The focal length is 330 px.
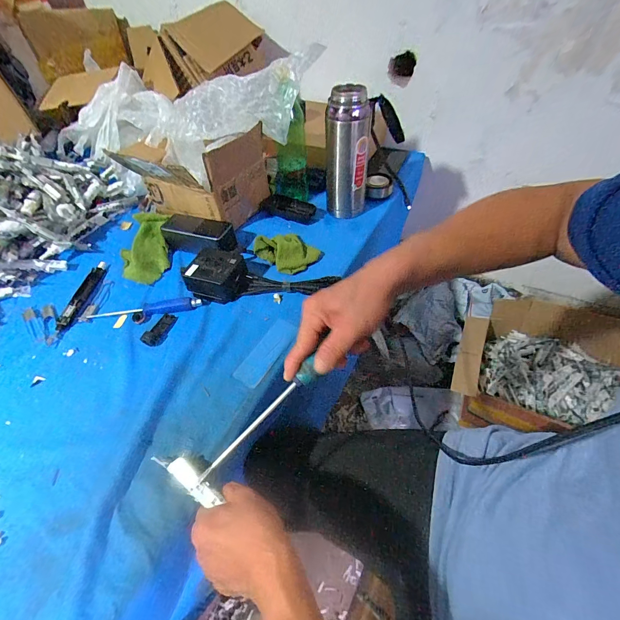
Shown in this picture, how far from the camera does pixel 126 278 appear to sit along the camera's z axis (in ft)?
1.896

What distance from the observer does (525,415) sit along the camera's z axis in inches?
31.14

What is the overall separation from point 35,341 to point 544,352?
117.7cm

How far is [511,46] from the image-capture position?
26.01 inches

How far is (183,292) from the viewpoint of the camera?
0.530 meters

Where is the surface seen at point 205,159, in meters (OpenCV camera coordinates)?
(-0.167, -0.241, 0.524)

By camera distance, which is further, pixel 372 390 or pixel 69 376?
pixel 372 390

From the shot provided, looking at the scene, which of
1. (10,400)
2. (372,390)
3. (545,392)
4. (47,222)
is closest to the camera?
(10,400)

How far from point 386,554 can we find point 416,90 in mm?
929

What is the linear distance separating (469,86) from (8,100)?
42.63 inches

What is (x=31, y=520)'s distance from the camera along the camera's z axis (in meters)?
0.341

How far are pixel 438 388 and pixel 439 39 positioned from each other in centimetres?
89.6

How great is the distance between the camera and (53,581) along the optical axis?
0.998 ft

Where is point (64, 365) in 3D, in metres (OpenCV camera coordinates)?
(-0.351, 0.079, 0.469)

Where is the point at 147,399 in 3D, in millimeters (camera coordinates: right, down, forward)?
(-211, 116, 424)

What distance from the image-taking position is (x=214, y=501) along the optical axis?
1.082 feet

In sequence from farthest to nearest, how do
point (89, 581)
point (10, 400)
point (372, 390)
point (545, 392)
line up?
point (372, 390) > point (545, 392) > point (10, 400) > point (89, 581)

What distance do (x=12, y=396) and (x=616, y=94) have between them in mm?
1134

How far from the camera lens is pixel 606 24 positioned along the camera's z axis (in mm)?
590

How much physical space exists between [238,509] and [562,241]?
0.423 m

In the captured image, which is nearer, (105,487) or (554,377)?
(105,487)

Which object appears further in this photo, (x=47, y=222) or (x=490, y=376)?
(x=490, y=376)

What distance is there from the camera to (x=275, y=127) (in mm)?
565
